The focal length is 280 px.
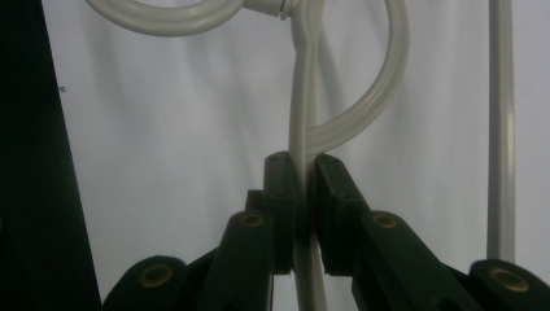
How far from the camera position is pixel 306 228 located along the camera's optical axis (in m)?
0.084

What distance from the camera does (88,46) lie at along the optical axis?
152mm

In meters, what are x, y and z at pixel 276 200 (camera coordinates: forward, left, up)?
(0.070, -0.001, -0.011)

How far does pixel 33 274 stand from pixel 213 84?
0.425 ft

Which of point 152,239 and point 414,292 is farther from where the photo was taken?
point 152,239

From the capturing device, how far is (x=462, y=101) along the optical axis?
0.607 ft

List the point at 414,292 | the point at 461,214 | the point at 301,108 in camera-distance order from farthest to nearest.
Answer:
1. the point at 461,214
2. the point at 301,108
3. the point at 414,292

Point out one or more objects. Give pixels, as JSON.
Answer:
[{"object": "hanger", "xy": [301, 97]}]

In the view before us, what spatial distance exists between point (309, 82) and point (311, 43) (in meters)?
0.014

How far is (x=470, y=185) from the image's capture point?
7.05 inches

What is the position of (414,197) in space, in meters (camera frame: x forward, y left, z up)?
(0.172, -0.086, -0.026)

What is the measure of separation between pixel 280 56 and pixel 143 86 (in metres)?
0.080

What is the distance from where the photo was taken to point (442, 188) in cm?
17.6

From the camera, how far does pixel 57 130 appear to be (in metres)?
0.144

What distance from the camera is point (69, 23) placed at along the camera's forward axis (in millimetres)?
152

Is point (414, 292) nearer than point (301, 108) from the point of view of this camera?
Yes

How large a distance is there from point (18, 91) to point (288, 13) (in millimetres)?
142

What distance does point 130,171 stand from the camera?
0.149 metres
